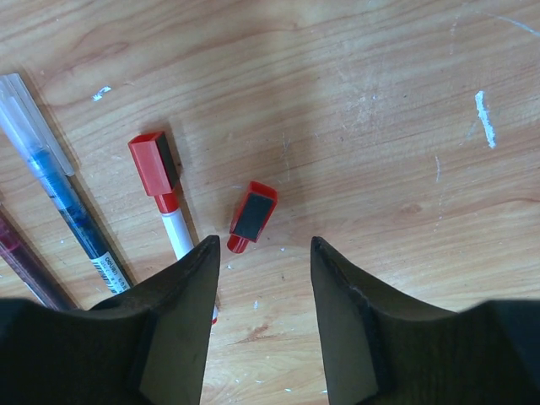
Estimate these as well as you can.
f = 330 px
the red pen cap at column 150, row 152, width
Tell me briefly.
Close to 1.4 cm.
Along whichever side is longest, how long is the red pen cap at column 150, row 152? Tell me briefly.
3.4 cm end to end.
